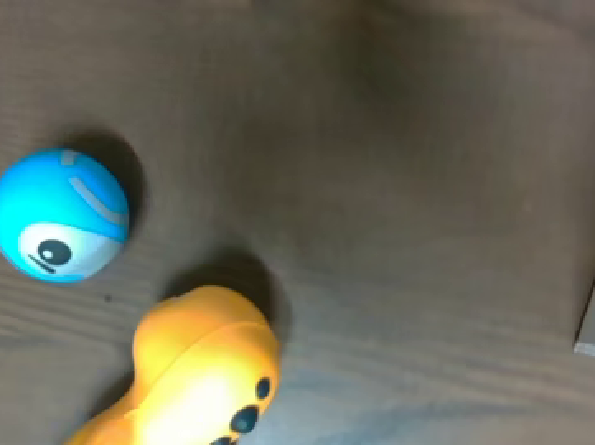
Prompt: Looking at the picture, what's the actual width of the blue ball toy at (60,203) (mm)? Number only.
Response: 57

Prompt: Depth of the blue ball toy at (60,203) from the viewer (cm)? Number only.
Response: 21.6

